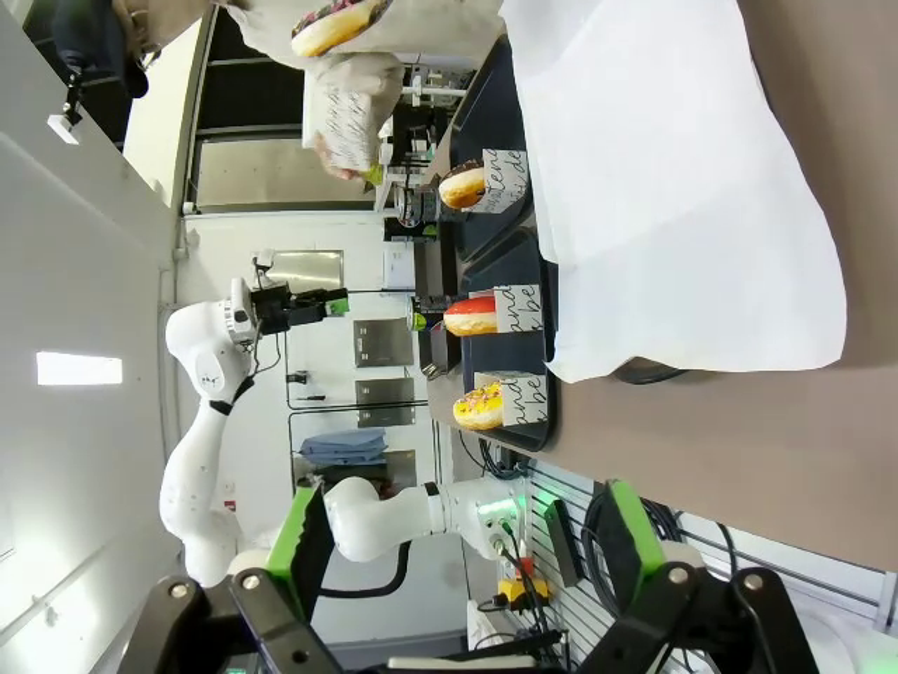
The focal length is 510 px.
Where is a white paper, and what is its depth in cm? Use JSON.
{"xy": [519, 305], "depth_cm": 56.3}
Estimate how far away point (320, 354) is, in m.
3.753
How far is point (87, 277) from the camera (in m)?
2.363
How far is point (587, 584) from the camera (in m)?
0.769
